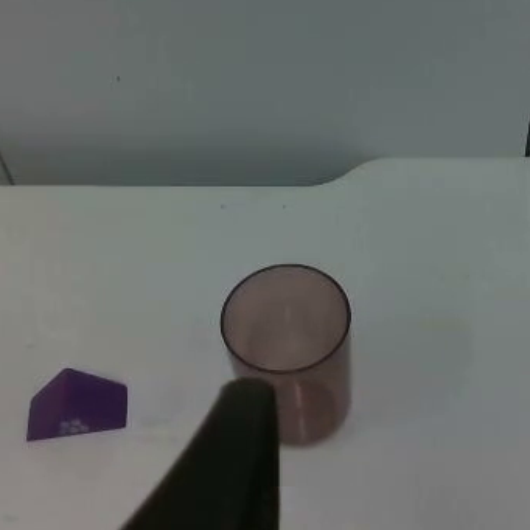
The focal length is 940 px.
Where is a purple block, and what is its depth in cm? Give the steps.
Position in the image: (80, 403)
Edge pixels: (30, 407), (125, 393)
Apparent size = √((125 − 30)² + (407 − 393)²) = 96 px
Real size ≈ 5.8 cm
Depth = focal length × real size / apparent size = 940 × 5.8 / 96 = 56.8 cm
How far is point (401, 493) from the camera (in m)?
0.53
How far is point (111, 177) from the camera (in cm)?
74.6
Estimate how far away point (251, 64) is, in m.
0.65
